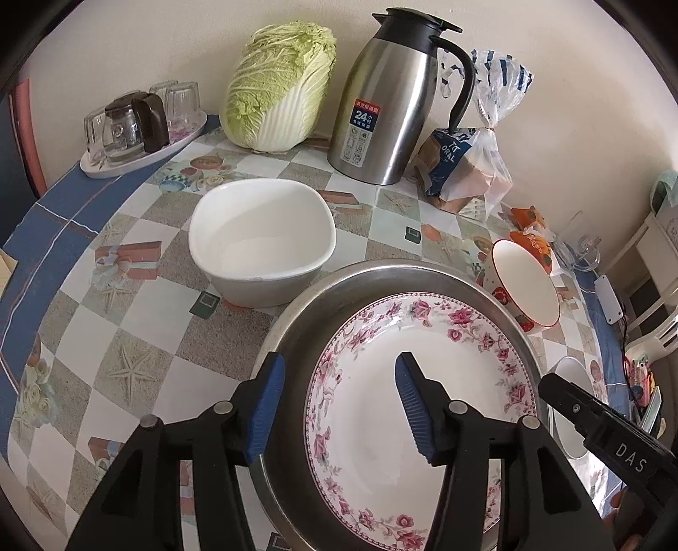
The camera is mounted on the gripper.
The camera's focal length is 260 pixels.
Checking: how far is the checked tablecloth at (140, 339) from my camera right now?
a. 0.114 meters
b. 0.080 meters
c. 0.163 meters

c. 0.163 meters

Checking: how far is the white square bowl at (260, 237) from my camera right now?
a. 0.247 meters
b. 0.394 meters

a. 0.247 meters

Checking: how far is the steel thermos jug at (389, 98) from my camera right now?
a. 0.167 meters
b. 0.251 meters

b. 0.251 meters

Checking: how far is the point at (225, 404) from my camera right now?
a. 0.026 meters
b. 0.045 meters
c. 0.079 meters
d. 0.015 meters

c. 0.079 meters

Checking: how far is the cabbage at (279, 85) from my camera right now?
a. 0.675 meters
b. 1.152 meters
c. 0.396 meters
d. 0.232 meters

d. 0.232 meters

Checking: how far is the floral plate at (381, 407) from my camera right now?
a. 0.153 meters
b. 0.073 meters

a. 0.153 meters

